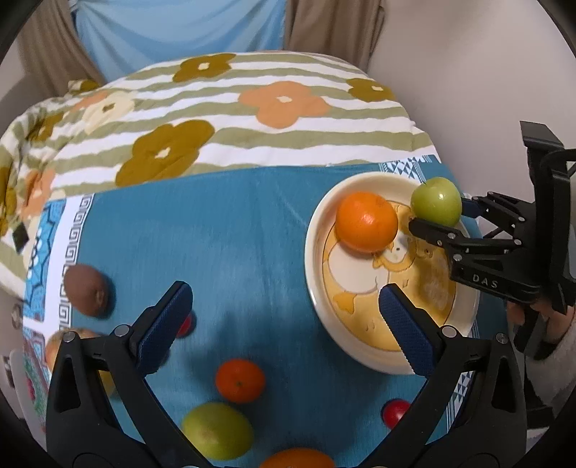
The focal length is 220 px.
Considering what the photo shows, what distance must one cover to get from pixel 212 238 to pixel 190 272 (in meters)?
0.039

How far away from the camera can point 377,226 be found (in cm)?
17.0

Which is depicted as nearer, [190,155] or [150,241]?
[150,241]

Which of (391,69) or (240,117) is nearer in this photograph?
(240,117)

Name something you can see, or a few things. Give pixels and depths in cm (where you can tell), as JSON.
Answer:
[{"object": "red tomato", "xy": [395, 412]}, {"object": "orange", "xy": [366, 221], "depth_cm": 17.2}, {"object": "teal cloth", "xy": [216, 234], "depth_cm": 20.4}, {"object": "kiwi", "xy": [85, 295]}, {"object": "green apple", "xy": [436, 202], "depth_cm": 16.5}, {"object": "green fruit", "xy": [217, 435]}]

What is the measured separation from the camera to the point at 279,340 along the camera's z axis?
0.161m

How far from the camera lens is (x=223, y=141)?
0.517 metres

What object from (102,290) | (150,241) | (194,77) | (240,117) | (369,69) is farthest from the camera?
(369,69)

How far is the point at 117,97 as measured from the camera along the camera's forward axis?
2.049 ft

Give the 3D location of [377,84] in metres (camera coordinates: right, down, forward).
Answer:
(0.387, -0.584, 0.762)

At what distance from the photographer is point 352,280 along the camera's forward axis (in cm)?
18.8

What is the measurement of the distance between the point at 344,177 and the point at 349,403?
0.238m

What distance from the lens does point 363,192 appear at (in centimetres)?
18.7

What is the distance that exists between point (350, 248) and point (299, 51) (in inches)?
49.50

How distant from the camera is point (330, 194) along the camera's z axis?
0.639ft

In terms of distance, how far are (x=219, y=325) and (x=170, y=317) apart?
9.6cm

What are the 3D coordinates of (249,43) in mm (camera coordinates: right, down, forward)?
(-211, -996, 937)

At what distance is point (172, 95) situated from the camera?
2.106 ft
